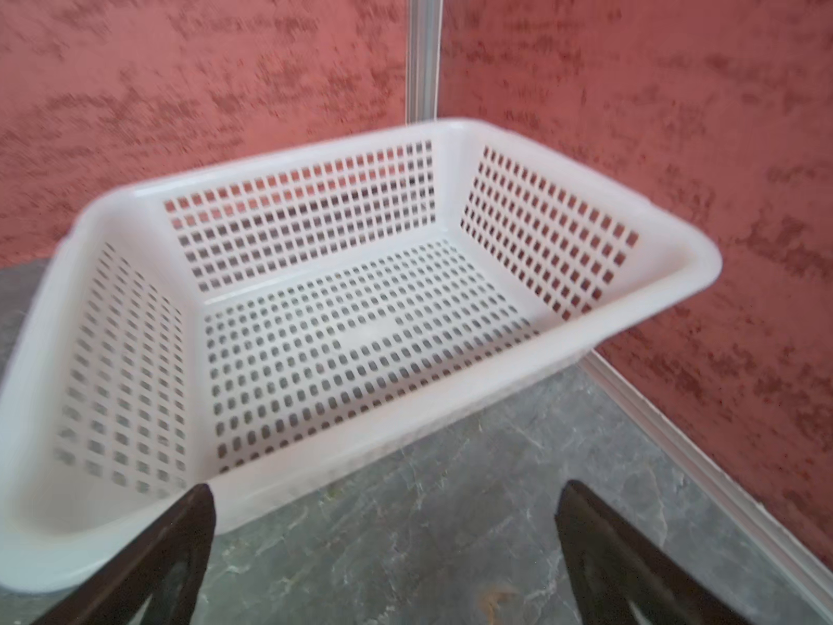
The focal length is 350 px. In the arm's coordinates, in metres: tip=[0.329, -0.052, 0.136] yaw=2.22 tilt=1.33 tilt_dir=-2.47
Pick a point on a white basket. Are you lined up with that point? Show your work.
White basket: pixel (346, 433)
Going straight down, the gripper lands at: (394, 614)
Offset right in the picture ≈ -0.013 m
Offset up in the picture ≈ 0.031 m
Picture right, in the arm's axes = (cos(yaw), sin(yaw)) = (cos(2.22), sin(2.22)) = (-0.605, 0.797)
Picture up, in the arm's axes = (-sin(yaw), cos(yaw)) = (-0.797, -0.605)
Move = offset right * picture right + offset up * picture up = -0.013 * (-0.605, 0.797) + 0.031 * (-0.797, -0.605) = (-0.017, -0.029) m
Target = tip + move = (0.329, -0.052) + (-0.017, -0.029) = (0.312, -0.081) m
Distance to move = sqrt((-0.017)^2 + (-0.029)^2) = 0.034 m
Lined up (within 0.02 m)? 0.034 >= 0.02, so no
